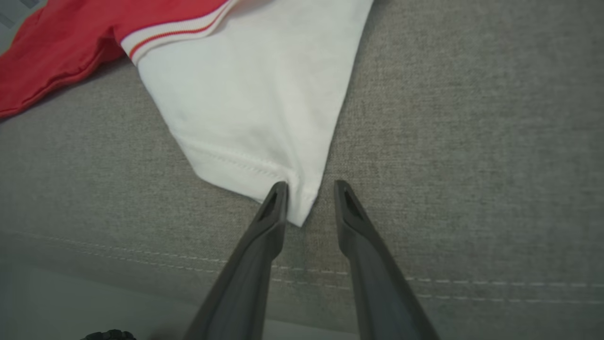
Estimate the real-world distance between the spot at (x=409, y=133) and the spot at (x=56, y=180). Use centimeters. roughly 21.0 cm
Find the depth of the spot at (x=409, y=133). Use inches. Maybe 3.7 in.
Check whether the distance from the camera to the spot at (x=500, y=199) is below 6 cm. no
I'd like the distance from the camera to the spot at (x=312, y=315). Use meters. Roughly 0.097 m from the viewpoint.
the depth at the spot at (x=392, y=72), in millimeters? 100 mm.
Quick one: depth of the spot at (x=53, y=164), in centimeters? The depth is 14.8 cm.
